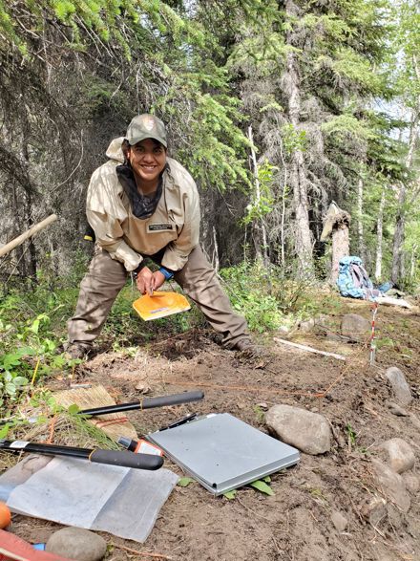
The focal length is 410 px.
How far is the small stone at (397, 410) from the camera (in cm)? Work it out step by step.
Endpoints: (387, 403), (407, 416)
True span ≈ 18.1 cm
Span in the image = √((407 − 387)² + (416 − 403)²) = 24 px
Depth = focal length × true span ÷ span in the image = 410 × 18.1 ÷ 24 = 309.2 cm
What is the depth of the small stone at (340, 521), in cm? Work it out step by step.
Endpoints: (339, 511), (339, 531)
True span ≈ 9.0 cm
Span in the image = 531 − 511 = 20 px
Depth = focal length × true span ÷ span in the image = 410 × 9.0 ÷ 20 = 184.5 cm
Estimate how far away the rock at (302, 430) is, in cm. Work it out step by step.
Endpoints: (264, 417), (332, 440)
True span ≈ 41.2 cm
Span in the image = √((332 − 264)² + (440 − 417)²) = 72 px
Depth = focal length × true span ÷ span in the image = 410 × 41.2 ÷ 72 = 234.6 cm
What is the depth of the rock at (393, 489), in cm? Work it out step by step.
Endpoints: (371, 464), (410, 503)
True span ≈ 30.9 cm
Span in the image = √((410 − 371)² + (503 − 464)²) = 55 px
Depth = focal length × true span ÷ span in the image = 410 × 30.9 ÷ 55 = 230.3 cm
